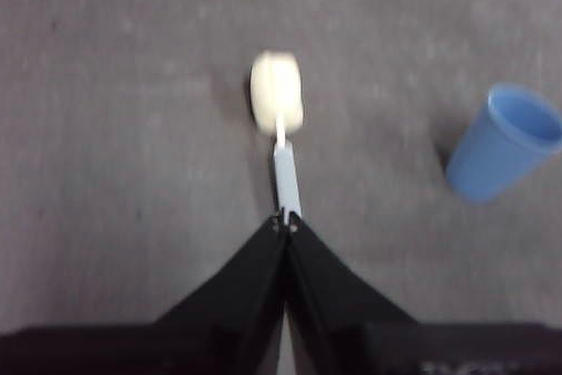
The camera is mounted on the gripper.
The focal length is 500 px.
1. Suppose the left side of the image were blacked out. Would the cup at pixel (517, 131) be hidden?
no
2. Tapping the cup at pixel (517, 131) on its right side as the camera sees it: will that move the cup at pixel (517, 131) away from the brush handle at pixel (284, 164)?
no
